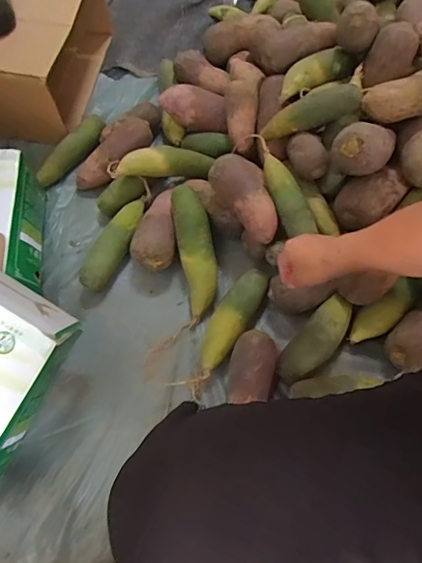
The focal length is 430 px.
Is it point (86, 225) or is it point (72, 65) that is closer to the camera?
point (86, 225)

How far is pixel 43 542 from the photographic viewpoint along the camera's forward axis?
0.614 meters

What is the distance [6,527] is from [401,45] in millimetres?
962

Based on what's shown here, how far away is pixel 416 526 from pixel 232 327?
42.6cm

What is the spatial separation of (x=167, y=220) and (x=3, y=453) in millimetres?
436

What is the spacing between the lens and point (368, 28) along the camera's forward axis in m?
0.717

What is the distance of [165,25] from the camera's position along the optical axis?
1.088m

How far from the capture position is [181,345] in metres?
0.741

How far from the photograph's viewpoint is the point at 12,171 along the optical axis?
0.724 metres

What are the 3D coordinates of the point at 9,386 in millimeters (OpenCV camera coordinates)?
(-245, 128, 518)

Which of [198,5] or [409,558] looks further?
[198,5]

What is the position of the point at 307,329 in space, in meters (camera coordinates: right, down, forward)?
(0.158, 0.078, 0.695)

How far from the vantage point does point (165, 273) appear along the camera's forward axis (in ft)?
2.544

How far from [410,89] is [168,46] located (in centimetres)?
64.1

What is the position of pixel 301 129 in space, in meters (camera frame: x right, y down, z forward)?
(0.159, -0.268, 0.750)

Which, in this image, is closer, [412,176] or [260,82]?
[412,176]

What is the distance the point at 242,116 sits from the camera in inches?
31.44

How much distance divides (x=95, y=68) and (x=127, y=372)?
2.515 feet

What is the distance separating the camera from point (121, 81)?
1.015m

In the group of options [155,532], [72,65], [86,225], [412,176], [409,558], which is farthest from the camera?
[72,65]

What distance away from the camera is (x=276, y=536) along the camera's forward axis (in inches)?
10.36

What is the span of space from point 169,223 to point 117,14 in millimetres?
720

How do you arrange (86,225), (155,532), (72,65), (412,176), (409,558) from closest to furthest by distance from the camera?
(155,532), (409,558), (412,176), (86,225), (72,65)
